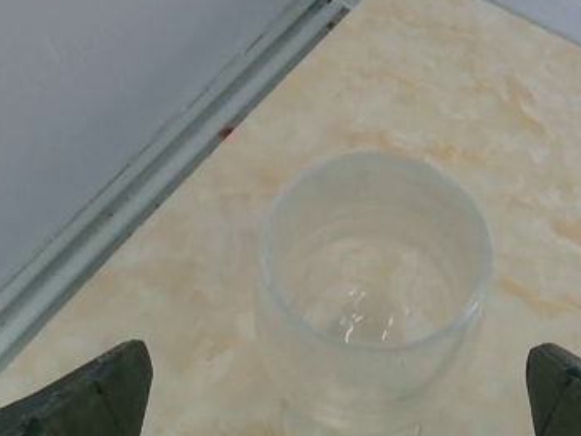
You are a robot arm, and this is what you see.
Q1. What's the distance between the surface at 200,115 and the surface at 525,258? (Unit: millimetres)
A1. 232

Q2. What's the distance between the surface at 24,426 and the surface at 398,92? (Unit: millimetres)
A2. 358

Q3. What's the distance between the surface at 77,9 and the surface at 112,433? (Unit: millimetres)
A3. 282

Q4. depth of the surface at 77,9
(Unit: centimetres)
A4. 35.4

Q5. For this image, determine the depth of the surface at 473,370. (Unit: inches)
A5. 12.7

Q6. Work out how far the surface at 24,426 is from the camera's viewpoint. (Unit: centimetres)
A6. 9.6

